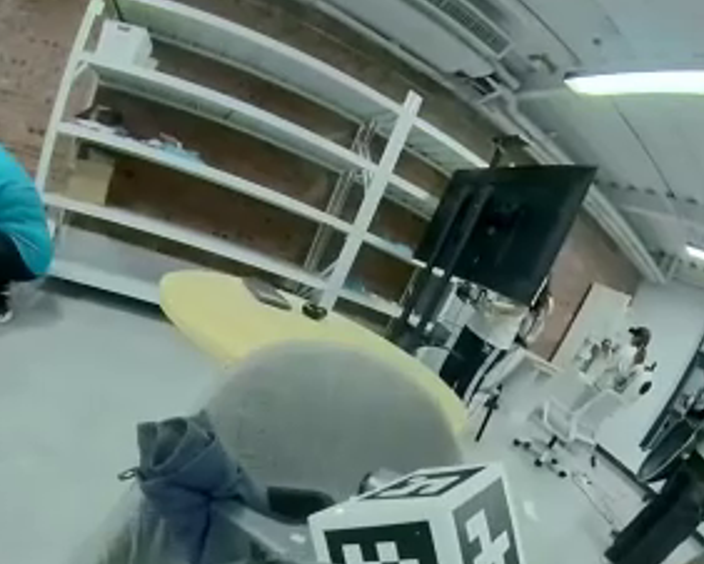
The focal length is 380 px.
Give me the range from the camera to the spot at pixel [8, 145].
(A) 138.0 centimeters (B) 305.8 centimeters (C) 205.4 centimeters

C

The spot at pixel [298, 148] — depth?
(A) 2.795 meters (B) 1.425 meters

A

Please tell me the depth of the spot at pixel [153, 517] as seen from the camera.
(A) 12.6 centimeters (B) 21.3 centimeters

B

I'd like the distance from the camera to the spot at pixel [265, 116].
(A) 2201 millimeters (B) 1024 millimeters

A

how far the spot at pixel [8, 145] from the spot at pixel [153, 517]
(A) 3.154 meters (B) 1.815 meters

A

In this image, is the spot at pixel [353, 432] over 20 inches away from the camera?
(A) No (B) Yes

A

